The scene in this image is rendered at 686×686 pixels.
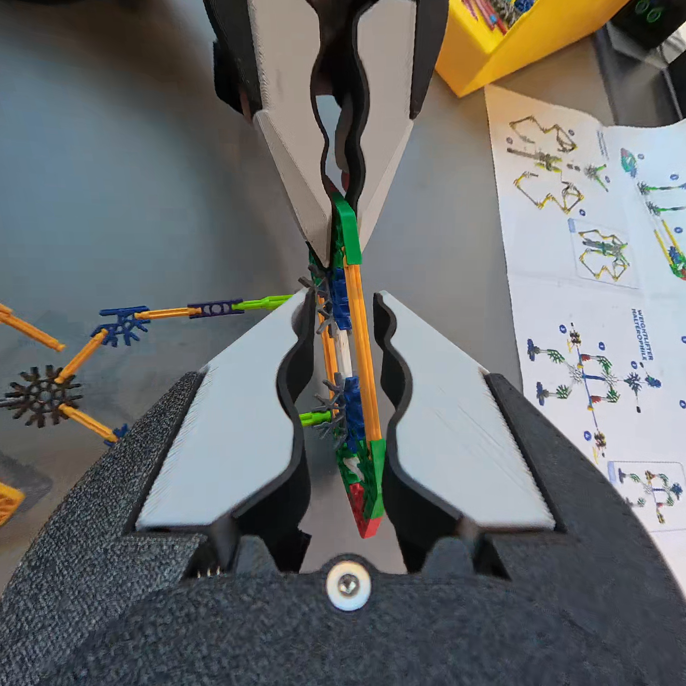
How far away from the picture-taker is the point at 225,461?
74 millimetres

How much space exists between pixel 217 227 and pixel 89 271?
0.225 feet

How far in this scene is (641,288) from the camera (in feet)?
1.074

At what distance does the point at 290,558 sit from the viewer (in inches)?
7.42

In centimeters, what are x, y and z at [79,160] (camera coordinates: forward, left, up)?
(21.0, 14.1, 9.8)

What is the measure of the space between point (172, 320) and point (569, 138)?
1.241 ft

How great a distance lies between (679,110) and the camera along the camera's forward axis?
44.3 cm

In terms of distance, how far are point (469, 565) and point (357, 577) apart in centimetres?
1.8

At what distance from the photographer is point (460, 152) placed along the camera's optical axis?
0.307 m

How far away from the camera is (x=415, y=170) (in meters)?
0.287

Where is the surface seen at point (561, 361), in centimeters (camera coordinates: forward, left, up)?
(28.0, -15.9, -1.4)

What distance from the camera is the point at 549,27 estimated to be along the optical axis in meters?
0.300

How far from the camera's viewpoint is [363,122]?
5.96 inches

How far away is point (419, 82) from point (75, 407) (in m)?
0.191

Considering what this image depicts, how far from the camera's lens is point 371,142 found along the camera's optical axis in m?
0.154

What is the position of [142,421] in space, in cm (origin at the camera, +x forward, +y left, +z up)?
(8.4, 4.3, -1.7)

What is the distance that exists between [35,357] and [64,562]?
6.21 inches
